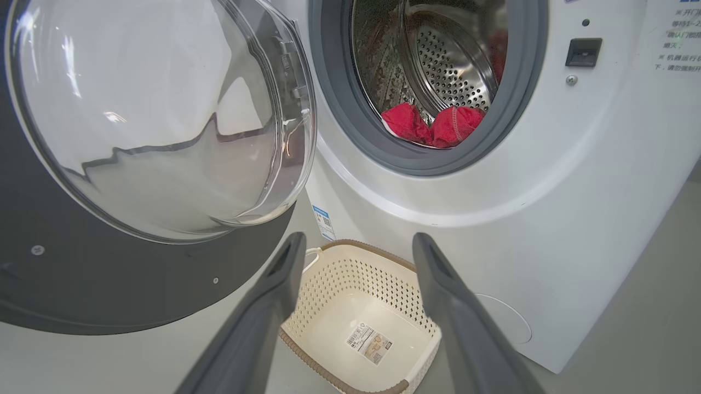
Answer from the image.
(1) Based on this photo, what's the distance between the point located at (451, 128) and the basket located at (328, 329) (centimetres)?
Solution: 43.1
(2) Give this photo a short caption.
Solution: Gripper at a front-loading washing machine
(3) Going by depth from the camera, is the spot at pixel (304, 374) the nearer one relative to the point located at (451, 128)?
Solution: No
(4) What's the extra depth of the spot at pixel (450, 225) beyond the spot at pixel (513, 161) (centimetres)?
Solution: 8.9
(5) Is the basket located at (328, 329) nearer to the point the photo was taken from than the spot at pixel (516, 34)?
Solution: No
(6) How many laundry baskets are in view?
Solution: There is one laundry basket.
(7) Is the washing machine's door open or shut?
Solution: The washing machine's door is open.
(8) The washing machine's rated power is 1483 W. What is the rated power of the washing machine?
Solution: 1483 W
